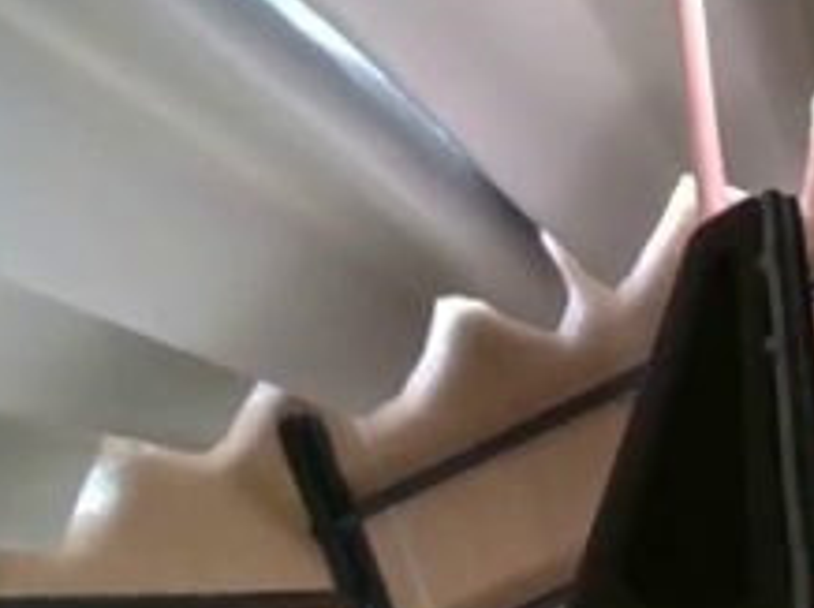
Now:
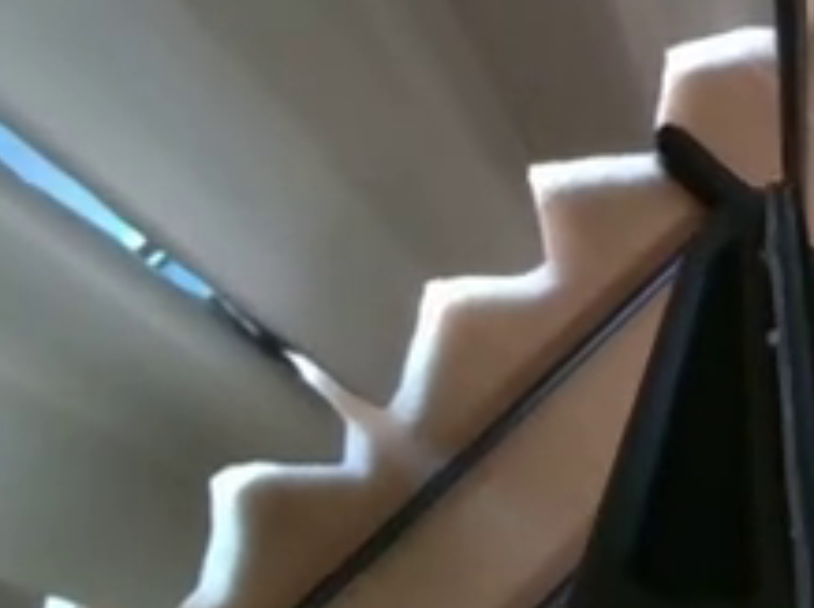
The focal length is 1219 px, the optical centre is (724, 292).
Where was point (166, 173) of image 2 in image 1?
[472, 80]
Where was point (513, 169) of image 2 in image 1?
[797, 93]
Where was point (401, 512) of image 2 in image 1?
[597, 389]
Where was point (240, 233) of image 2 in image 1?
[525, 132]
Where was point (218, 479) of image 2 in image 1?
[444, 303]
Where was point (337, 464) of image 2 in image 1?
[552, 330]
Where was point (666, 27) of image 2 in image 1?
out of view
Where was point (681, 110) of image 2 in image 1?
out of view
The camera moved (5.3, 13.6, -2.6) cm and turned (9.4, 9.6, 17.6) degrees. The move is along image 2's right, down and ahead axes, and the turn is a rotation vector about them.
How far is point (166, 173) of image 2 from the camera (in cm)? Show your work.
In image 1: (472, 80)
Lens distortion: small
With the camera's turn undone = (472, 80) rotated by (-9.4, -9.6, -17.6) degrees = (231, 395)
Shift in y = 395 - 173 = 222 px
Pixels from centre = 395 - 292 = 103 px
Depth = (focal length * move down - pixels from centre * move ahead) / shift = (1219 * 13.6 - 103 * (-2.6)) / 222 = (16578.4 - (-267.8)) / 222 = 16846.2 / 222 = 75.9 cm
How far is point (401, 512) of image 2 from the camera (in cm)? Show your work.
In image 1: (597, 389)
Lens distortion: small
With the camera's turn undone = (597, 389) rotated by (-9.4, -9.6, -17.6) degrees = (450, 667)
Shift in y = 667 - 512 = 155 px
Pixels from centre = 667 - 292 = 375 px
Depth = (focal length * move down - pixels from centre * move ahead) / shift = (1219 * 13.6 - 375 * (-2.6)) / 155 = (16578.4 - (-975)) / 155 = 17553.4 / 155 = 113.2 cm
